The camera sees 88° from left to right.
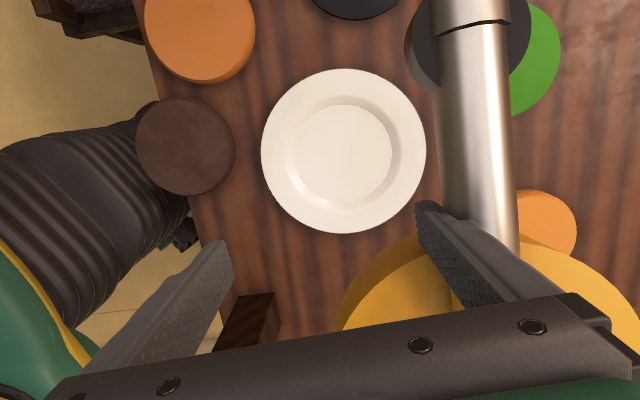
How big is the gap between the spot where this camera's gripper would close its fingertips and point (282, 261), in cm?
43.4

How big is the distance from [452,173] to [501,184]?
2.0 cm

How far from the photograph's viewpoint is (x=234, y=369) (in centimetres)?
6.8

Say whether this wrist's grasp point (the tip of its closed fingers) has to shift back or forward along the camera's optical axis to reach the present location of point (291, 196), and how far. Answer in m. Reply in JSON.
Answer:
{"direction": "forward", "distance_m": 0.366}

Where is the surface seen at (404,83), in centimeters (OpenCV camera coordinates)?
(12.9, -17.7, 50.8)

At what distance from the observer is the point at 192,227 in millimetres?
1154

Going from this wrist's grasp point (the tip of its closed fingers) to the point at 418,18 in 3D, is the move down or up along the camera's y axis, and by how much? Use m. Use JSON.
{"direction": "up", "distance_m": 0.098}

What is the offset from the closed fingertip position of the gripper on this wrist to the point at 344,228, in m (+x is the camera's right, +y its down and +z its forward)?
(0.040, 0.025, 0.377)

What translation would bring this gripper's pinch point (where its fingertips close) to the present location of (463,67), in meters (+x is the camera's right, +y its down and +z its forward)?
(0.057, -0.076, -0.050)

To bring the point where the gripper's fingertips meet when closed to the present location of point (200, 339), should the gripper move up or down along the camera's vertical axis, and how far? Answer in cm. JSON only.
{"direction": "down", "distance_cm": 3.4}

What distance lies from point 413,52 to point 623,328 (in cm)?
17.3

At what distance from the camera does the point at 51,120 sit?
1331mm

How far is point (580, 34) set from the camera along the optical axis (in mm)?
479

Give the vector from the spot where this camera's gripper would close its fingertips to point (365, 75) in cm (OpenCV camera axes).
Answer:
(6.6, -20.6, 30.6)

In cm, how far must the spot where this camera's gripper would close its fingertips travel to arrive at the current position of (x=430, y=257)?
5.7

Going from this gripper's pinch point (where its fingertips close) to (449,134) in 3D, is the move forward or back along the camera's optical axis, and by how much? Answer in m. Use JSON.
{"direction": "back", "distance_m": 0.041}

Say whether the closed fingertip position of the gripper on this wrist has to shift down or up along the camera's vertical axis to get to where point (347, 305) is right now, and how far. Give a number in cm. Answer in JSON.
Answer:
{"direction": "down", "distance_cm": 3.9}

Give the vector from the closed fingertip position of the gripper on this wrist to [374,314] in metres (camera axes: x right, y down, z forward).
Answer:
(0.028, 0.038, -0.008)

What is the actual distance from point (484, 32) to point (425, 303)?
0.411 feet

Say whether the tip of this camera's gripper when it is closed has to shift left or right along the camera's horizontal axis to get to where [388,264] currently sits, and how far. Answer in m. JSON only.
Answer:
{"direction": "right", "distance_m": 0.037}
